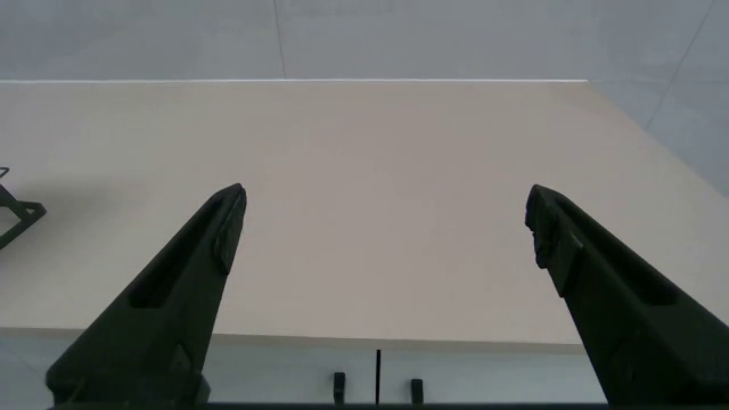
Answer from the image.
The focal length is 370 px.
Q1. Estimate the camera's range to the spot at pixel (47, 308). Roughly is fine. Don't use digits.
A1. Fourteen inches.

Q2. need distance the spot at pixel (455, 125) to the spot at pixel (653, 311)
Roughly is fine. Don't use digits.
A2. Twenty-two inches.

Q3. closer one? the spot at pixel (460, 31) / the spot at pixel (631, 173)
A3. The spot at pixel (631, 173).

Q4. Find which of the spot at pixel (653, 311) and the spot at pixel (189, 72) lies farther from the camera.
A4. The spot at pixel (189, 72).

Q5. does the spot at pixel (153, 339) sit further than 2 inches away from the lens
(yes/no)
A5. Yes.

